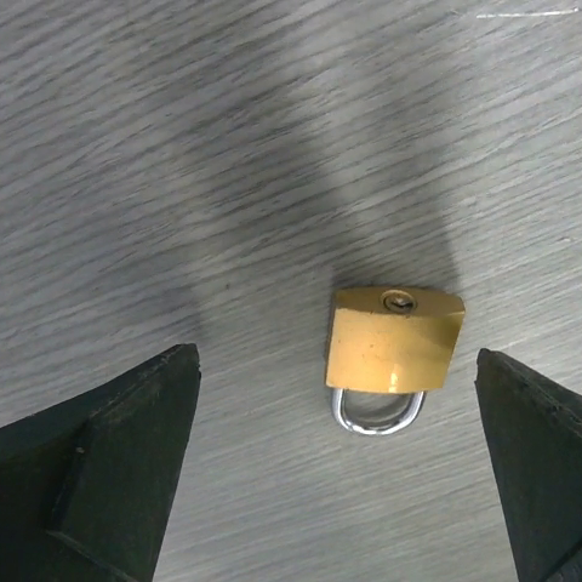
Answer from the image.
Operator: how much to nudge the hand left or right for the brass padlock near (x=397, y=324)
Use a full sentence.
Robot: Centering the tool tip on the brass padlock near (x=397, y=324) calls for a sideways translation of 0.017 metres to the right.
